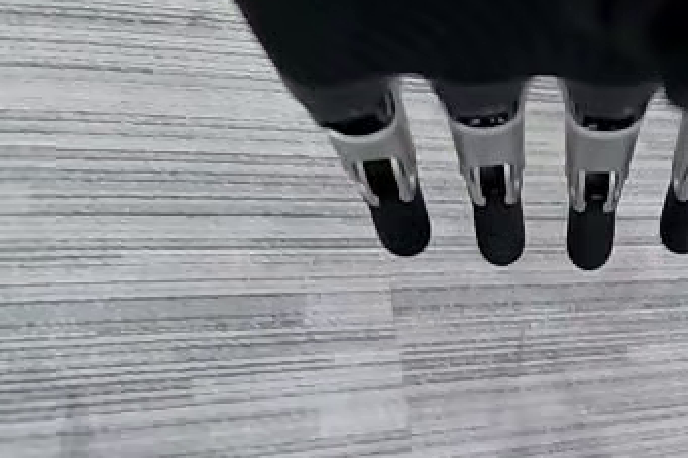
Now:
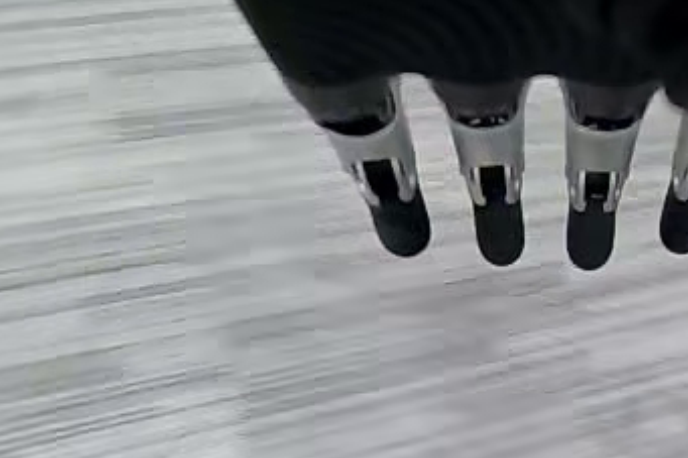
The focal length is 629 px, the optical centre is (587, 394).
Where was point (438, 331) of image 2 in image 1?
[582, 328]
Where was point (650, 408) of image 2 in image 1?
out of view
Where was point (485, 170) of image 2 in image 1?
on the gripper
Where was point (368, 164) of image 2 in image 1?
on the gripper
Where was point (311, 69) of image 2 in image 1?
on the gripper
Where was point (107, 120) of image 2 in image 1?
hidden
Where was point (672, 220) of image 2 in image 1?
on the gripper
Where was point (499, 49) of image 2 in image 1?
on the gripper
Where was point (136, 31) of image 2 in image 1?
out of view
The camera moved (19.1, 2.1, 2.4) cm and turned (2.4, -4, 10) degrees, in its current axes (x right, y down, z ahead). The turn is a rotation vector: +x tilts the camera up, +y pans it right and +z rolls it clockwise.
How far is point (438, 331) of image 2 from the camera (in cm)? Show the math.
Same point in image 1: (582, 328)
Lens distortion: small
With the camera's turn undone = (582, 328) rotated by (-2.4, 4, -10) degrees = (617, 352)
Shift in x = 617 − 438 = 179 px
Pixels from centre = 617 − 587 = 30 px
Depth = (focal length × move right − pixels from centre × move ahead) ÷ shift = (629 × 19.1 − 30 × 2.4) ÷ 179 = (12013.9 − 72) ÷ 179 = 11941.9 ÷ 179 = 66.7 cm
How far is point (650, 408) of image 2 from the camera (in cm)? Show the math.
Same point in image 1: out of view, so can't triangulate
Estimated depth ≈ 71.4 cm
